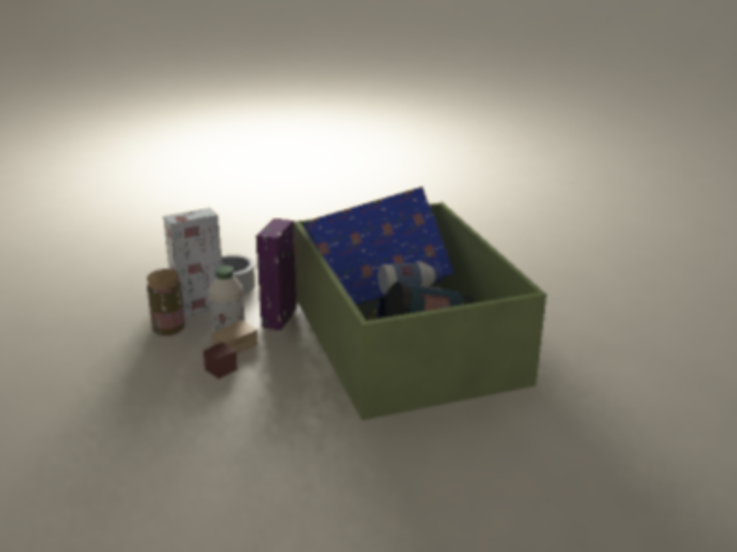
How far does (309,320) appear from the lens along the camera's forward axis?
1.520 m

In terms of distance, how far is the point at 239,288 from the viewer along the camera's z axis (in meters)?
1.455

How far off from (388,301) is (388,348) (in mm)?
139

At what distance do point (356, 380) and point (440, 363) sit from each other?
13.2 centimetres

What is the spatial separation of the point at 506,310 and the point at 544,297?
0.211ft

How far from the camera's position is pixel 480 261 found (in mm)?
1469

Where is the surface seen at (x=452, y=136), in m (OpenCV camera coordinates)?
(0.259, -0.433, 2.549)

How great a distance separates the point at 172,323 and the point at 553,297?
73.2 centimetres

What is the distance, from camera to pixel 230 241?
6.061 feet

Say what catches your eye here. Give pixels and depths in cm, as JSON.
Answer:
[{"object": "jar", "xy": [166, 301], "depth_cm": 144.4}, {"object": "cube", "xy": [220, 359], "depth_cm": 135.0}, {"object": "bottle", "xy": [408, 275], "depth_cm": 140.1}, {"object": "box", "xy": [277, 273], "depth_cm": 144.7}]

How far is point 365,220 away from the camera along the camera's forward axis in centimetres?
145.5

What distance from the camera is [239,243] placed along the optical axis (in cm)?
183.9

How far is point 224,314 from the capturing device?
4.768ft

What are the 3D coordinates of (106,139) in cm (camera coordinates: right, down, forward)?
(-80.3, -41.7, 250.0)

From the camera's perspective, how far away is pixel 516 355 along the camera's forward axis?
1312 mm
